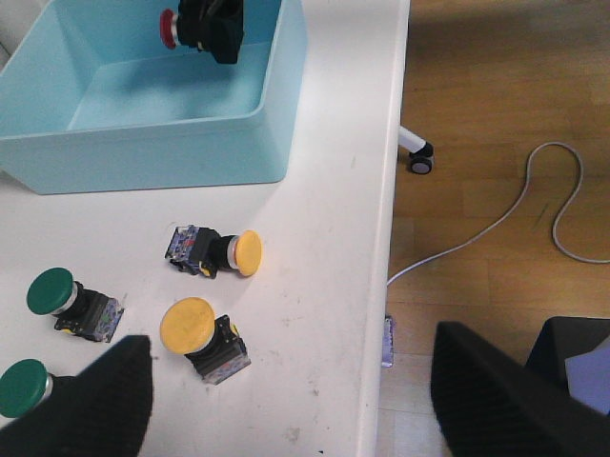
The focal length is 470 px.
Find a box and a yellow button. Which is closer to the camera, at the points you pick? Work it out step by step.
Box: at (109, 109), depth ~ 55.8 cm
Yellow button: at (187, 324), depth ~ 30.9 cm
Compare the depths: 30.9 < 55.8
Answer: yellow button
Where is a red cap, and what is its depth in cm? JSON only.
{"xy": [166, 19], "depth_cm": 44.7}
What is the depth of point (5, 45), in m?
0.573
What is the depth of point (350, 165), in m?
0.441
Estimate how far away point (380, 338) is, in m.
0.349
